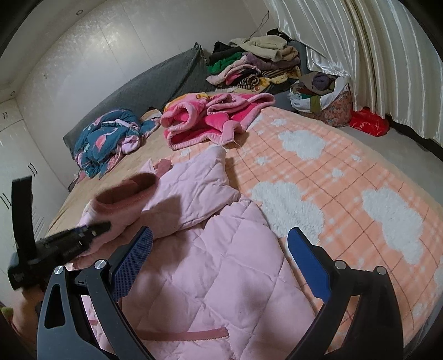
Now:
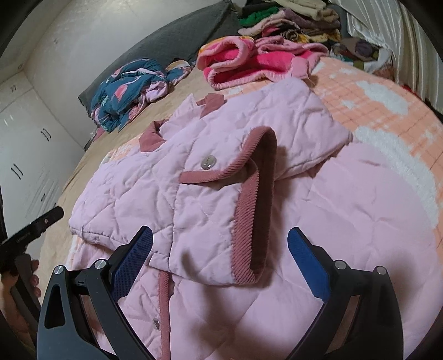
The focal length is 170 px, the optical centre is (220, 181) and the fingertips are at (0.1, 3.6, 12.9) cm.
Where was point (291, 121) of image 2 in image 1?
[192, 191]
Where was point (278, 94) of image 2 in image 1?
[193, 168]
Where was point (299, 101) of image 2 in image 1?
[203, 174]
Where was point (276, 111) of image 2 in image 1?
[186, 183]
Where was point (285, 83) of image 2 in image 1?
[204, 155]
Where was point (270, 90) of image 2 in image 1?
[192, 162]
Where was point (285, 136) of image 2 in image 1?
[185, 203]
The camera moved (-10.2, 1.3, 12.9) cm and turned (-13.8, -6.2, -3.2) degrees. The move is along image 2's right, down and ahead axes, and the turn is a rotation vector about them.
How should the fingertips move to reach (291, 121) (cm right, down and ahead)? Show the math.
Same point in image 1: (192, 191)
Lens distortion: too large to triangulate
Estimated depth ≈ 18.1 cm
Right of the camera ≈ 8.4 cm
Down from the camera ≈ -7.2 cm
From the fingertips = (right, down, depth) − fingertips = (8.4, -7.2, 18.1) − (0.1, 3.6, 12.9) = (8.3, -10.8, 5.2) cm
Would the fingertips close on that exact spot? no
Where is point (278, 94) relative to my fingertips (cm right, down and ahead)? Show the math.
Same point in image 1: (193, 168)
Lens distortion: too large to triangulate
Estimated depth ≈ 22.1 cm
Right of the camera ≈ 8.7 cm
Down from the camera ≈ -13.1 cm
From the fingertips = (right, down, depth) − fingertips = (8.7, -13.1, 22.1) − (0.1, 3.6, 12.9) = (8.6, -16.7, 9.2) cm
Would the fingertips close on that exact spot? no
